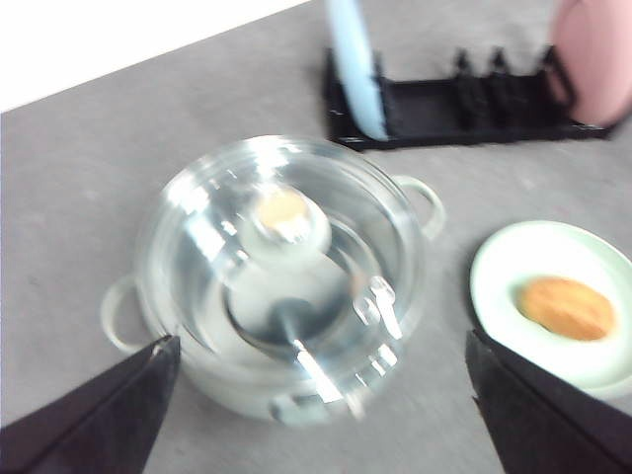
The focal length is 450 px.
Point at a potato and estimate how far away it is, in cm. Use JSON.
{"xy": [567, 306], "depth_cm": 45.9}
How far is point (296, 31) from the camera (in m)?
0.75
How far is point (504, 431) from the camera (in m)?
0.10
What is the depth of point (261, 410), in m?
0.38
